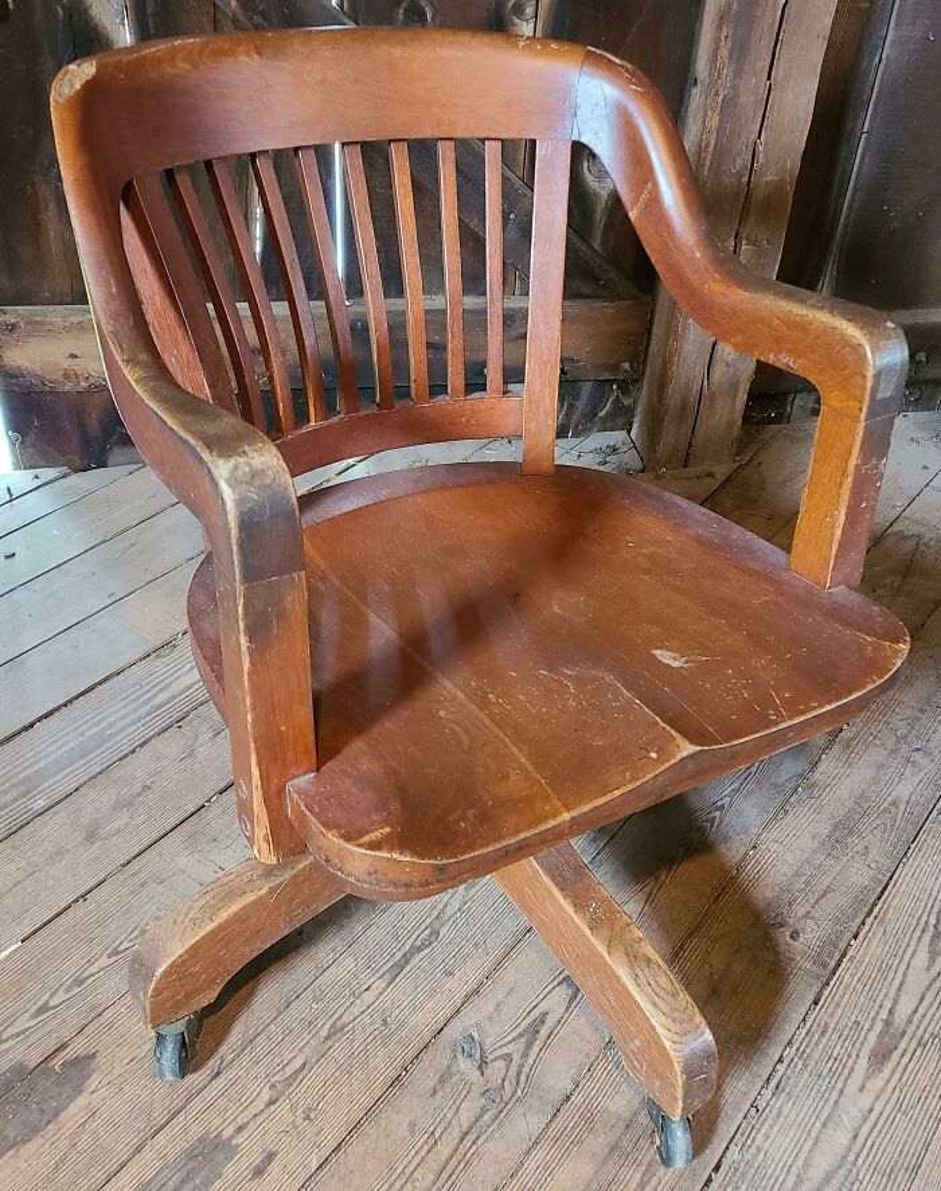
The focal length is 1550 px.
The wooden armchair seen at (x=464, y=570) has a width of 0.6m.
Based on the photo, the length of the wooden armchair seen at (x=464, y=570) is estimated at 0.9m.
